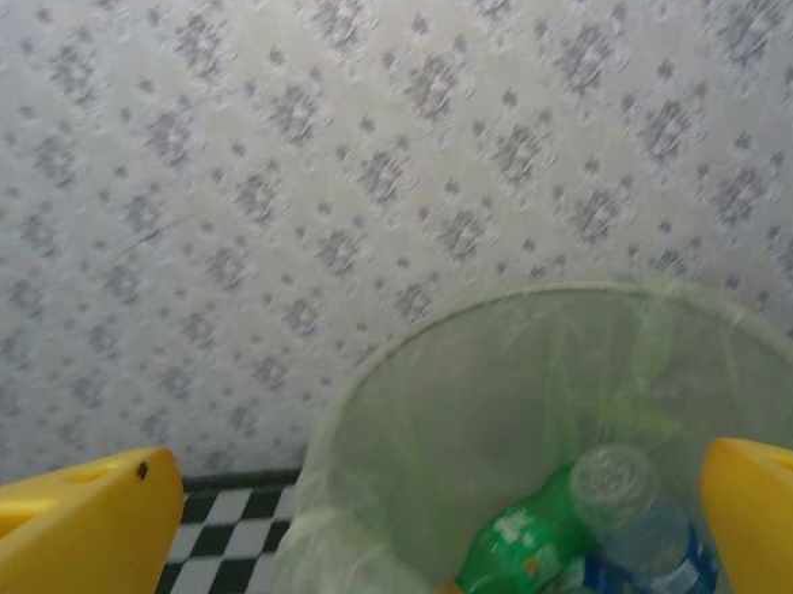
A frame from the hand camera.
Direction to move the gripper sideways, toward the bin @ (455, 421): right.
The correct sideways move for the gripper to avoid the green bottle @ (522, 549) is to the left.
